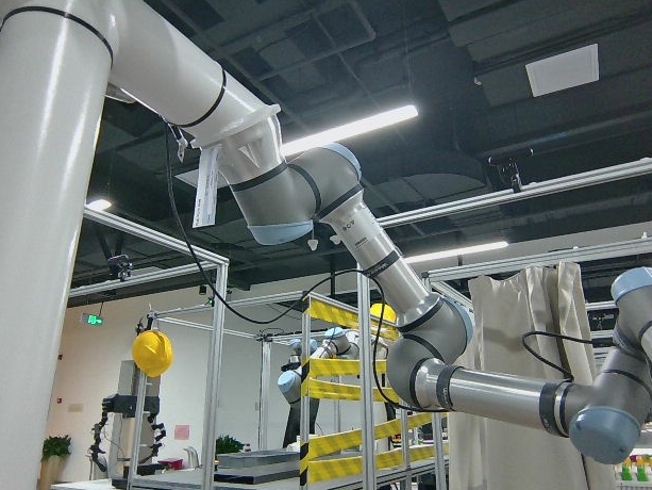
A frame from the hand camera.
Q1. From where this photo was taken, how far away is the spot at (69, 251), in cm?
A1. 53.5 cm.

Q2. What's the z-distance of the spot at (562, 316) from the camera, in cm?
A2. 178.1 cm.

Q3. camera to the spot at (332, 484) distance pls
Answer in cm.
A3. 241.0 cm.

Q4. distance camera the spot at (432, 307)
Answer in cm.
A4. 99.8 cm.

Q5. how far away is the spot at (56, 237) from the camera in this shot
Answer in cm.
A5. 51.6 cm.

